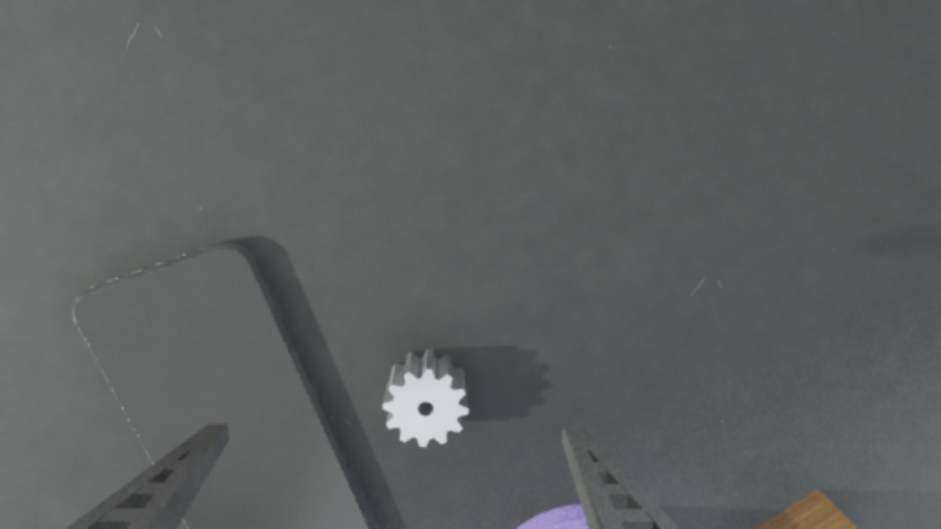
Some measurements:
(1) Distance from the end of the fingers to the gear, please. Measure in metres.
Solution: 0.091 m
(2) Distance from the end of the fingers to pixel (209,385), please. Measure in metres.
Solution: 0.131 m
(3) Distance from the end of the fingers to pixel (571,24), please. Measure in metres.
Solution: 0.159 m
